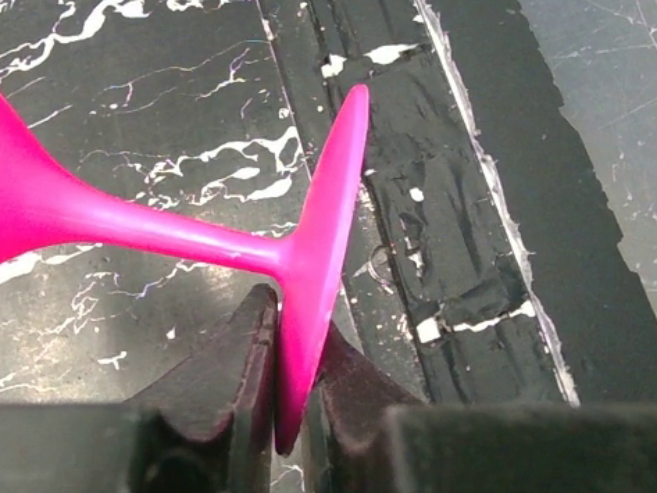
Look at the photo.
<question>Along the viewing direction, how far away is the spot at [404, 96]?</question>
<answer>about 353 mm</answer>
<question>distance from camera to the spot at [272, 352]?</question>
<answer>about 115 mm</answer>
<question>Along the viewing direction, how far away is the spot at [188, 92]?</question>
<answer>about 360 mm</answer>
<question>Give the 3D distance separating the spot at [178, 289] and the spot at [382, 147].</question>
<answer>about 141 mm</answer>
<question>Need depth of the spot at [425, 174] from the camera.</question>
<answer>about 340 mm</answer>
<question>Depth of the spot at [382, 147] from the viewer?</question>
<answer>about 347 mm</answer>
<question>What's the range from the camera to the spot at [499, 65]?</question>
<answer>about 349 mm</answer>
